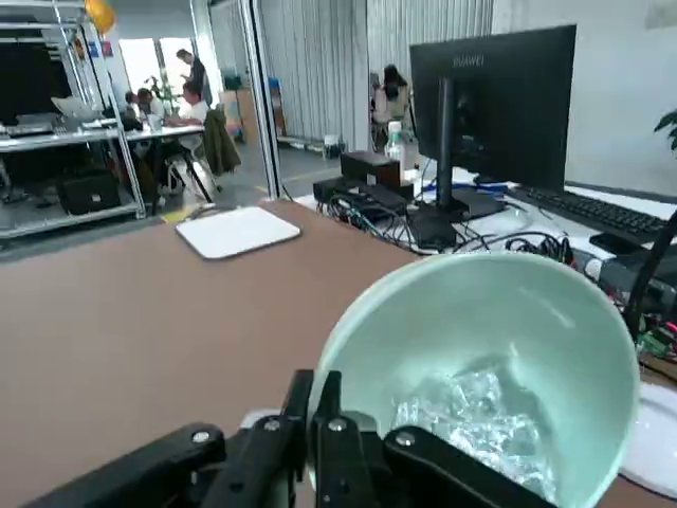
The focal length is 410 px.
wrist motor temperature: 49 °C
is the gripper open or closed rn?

The gripper looks closed, or very nearly so, with its two jaws close together.

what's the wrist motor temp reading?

The wrist motor temperature reads 49 °C.

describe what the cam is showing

A black gripper is at the rim of a pale green bowl holding clear crinkly material on a brown tabletop, with a cluttered computer desk and people in an office or lab behind it.

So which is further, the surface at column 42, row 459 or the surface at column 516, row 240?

The surface at column 516, row 240.

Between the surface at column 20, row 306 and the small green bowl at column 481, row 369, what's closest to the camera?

The small green bowl at column 481, row 369.

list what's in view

I can see a black gripper, a pale green bowl with clear crinkly plastic in it, a flat white object, a monitor, a keyboard, tangled cables, a bottle, metal racks and some people in the background.

